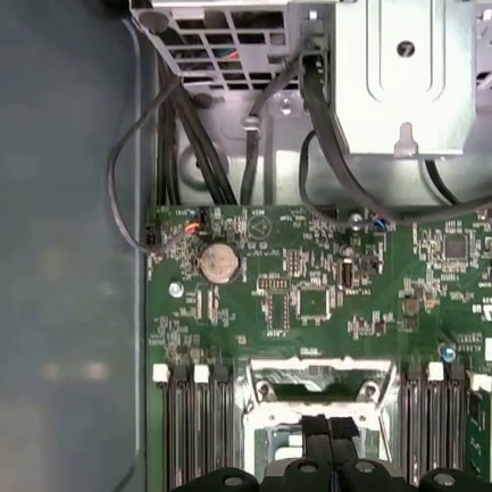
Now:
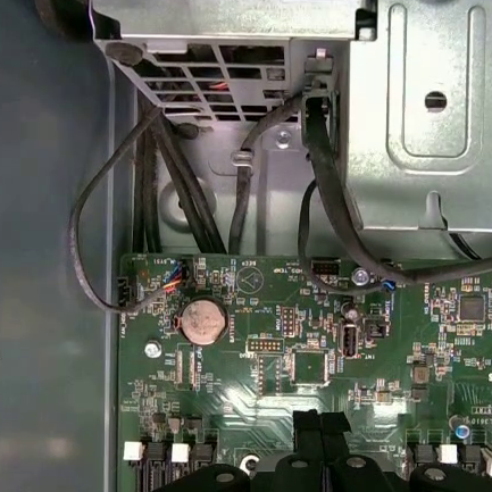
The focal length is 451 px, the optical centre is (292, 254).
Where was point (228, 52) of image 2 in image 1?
[238, 19]
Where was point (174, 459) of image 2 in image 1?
[196, 380]
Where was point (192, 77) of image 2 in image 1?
[208, 44]
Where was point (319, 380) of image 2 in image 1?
[322, 313]
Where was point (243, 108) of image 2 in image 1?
[251, 76]
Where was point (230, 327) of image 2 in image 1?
[242, 268]
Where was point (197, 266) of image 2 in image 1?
[213, 216]
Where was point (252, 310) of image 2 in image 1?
[262, 253]
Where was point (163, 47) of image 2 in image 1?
[185, 14]
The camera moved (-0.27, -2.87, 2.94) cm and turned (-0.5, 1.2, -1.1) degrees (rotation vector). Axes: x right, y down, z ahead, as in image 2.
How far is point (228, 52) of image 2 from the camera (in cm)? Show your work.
Same point in image 1: (238, 19)
Lens distortion: small
Without the rotation = (238, 19) rotated by (0.5, -1.2, 1.1) degrees = (233, 12)
Disparity in y = 12 - 52 = -40 px
Pixels from centre = 12 - 254 = -242 px
Depth = (focal length × move down - pixels from centre × move ahead) / disparity = (451 × (-2.87) - (-242) × 2.94) / (-40) = (-1294.37 - (-711.48)) / (-40) = -582.89 / (-40) = 14.6 cm
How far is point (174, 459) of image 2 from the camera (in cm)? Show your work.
Same point in image 1: (196, 380)
Lens distortion: small
Without the rotation = (196, 380) rotated by (0.5, -1.2, 1.1) degrees = (184, 374)
Disparity in y = 374 - 459 = -85 px
Pixels from centre = 374 - 254 = 120 px
Depth = (focal length × move down - pixels from centre × move ahead) / disparity = (451 × (-2.87) - 120 × 2.94) / (-85) = (-1294.37 - 352.8) / (-85) = -1647.17 / (-85) = 19.4 cm
